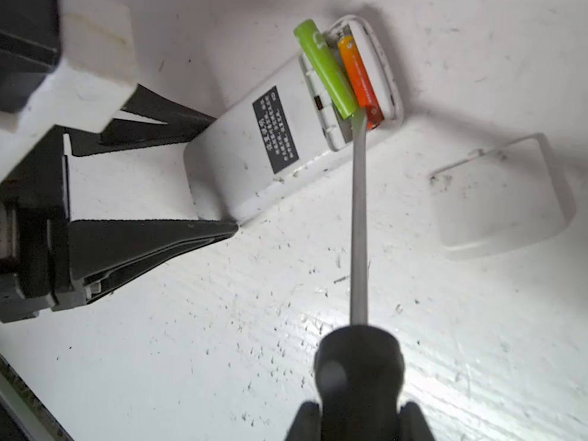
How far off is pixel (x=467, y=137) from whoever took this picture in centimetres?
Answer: 15.4 centimeters
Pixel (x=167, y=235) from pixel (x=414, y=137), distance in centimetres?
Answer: 11.9 centimeters
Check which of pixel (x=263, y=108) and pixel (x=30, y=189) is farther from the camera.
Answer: pixel (x=263, y=108)
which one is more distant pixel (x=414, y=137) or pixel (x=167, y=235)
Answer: pixel (x=167, y=235)
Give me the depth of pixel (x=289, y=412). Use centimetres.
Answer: 22.1 centimeters
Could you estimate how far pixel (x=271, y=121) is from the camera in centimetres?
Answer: 19.7 centimeters
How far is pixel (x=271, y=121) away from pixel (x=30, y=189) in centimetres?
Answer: 9.8 centimeters
